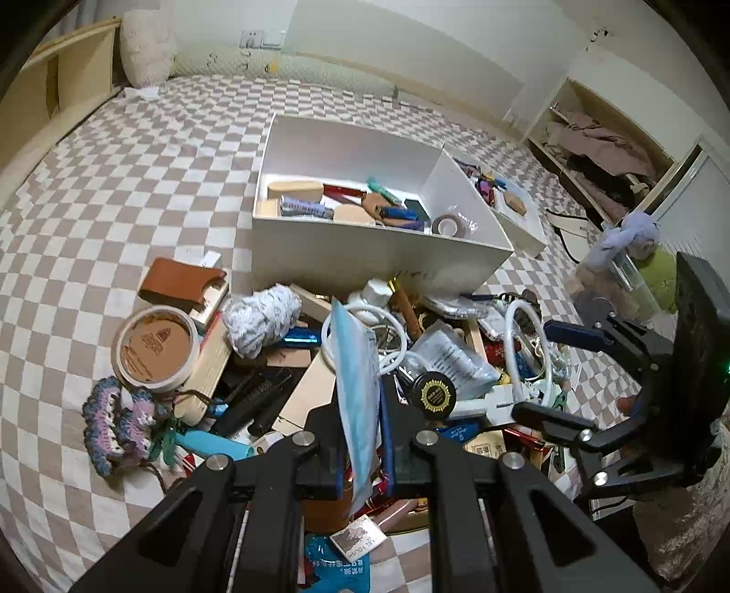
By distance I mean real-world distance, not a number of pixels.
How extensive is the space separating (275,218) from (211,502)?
0.202 meters

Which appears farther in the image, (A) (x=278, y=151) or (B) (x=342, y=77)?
(B) (x=342, y=77)

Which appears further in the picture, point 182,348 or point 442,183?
point 442,183

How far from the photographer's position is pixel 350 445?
0.253 feet

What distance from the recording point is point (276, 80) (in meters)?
0.705

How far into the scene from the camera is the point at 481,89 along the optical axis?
3.234 ft

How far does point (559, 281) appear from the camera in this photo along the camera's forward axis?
0.481m

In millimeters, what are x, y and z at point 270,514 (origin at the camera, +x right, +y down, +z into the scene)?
(-21, 47, 49)

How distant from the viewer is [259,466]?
68mm

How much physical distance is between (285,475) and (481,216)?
0.375 metres

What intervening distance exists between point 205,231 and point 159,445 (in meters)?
0.259

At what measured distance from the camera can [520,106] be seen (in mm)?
972

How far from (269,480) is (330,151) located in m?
0.461

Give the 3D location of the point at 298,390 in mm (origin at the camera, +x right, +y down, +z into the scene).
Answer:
(-51, 66, 217)

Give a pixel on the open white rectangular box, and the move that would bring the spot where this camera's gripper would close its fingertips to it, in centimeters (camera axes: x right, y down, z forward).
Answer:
(347,260), offset (-1.3, -8.1, 13.3)

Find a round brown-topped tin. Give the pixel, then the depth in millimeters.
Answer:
[152,348], 196 millimeters

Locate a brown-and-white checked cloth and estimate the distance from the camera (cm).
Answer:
(137, 182), 30.9 cm

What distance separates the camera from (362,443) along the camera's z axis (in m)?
0.079

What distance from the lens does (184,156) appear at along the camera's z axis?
37.5cm

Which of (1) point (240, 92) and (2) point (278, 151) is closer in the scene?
(2) point (278, 151)
